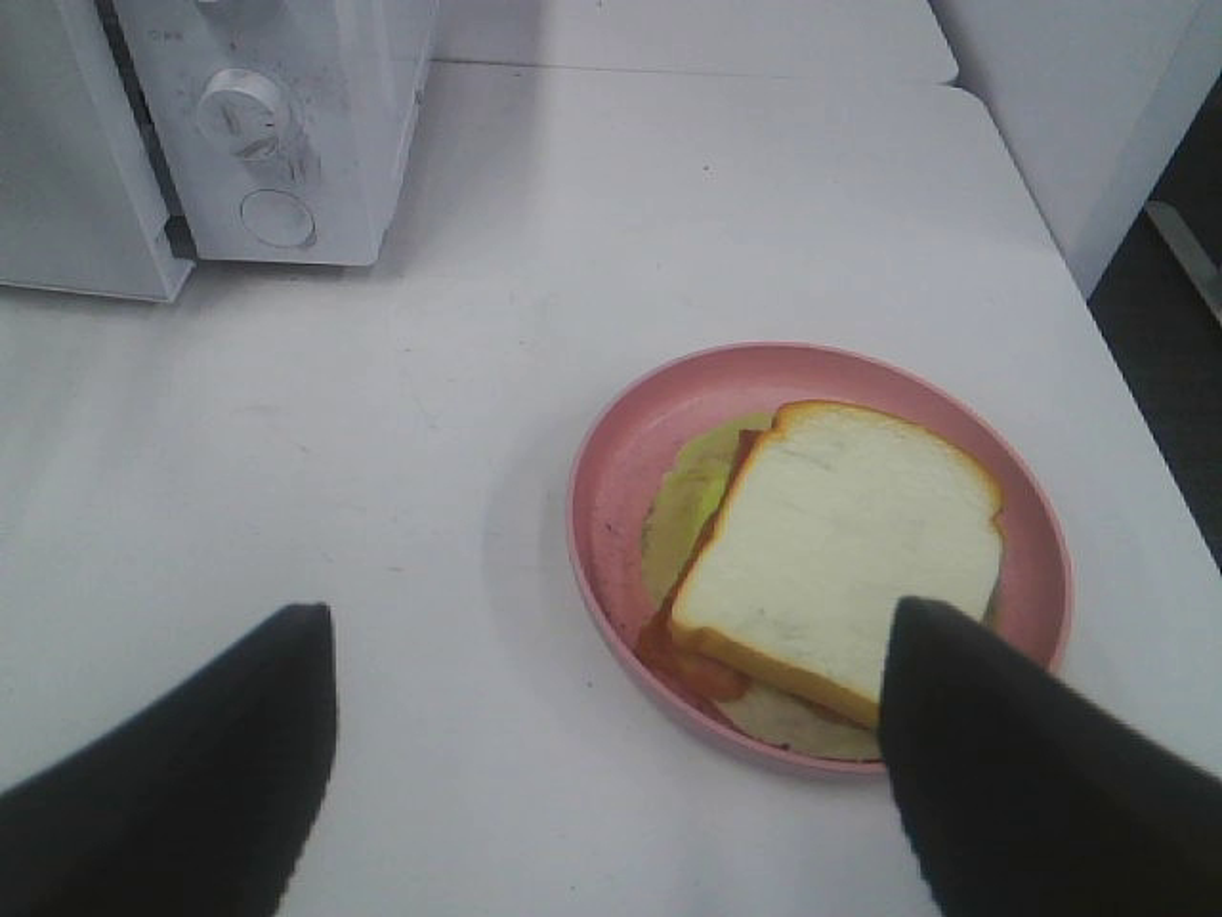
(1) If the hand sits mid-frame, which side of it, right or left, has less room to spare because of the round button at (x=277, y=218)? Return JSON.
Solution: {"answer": "left"}
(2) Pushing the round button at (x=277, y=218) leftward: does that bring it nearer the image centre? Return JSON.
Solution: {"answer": "no"}
